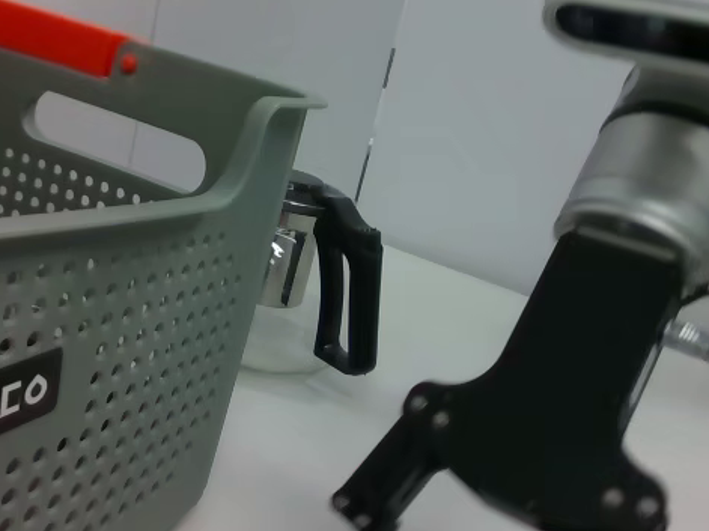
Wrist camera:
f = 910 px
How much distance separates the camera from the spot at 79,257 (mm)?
269 millimeters.
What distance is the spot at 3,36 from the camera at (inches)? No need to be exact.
18 inches.
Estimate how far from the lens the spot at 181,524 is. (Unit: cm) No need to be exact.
41 centimeters.
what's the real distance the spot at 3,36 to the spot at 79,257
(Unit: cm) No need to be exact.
25 centimeters.
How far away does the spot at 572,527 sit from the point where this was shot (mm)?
293 millimeters.
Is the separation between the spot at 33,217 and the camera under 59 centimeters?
Yes.
